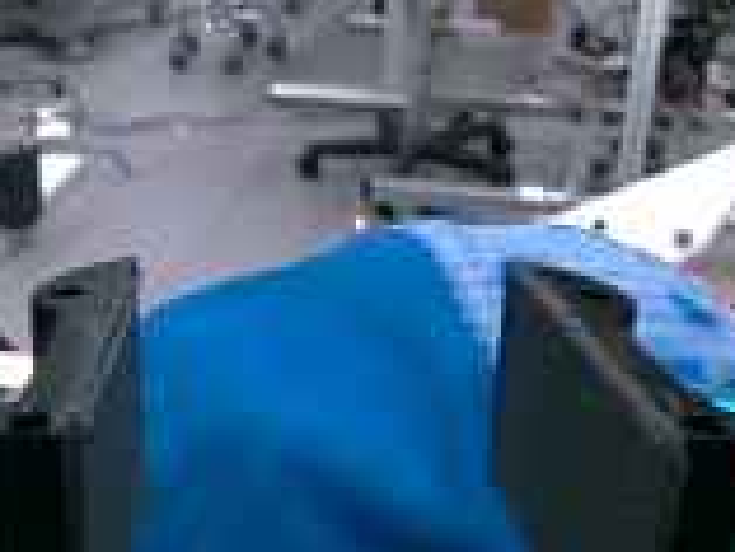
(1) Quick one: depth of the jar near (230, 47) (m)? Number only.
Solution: Jar not visible.
(2) Point (100, 208) is how far from the camera (m)? Number only.
Solution: 2.21
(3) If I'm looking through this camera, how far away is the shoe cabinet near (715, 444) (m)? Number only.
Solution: Not visible.
(4) What's the length of the vector from point (451, 119) to point (418, 526) (m)? Number only.
Solution: 2.34
(5) Point to any blue fabric.
Solution: (311, 512)
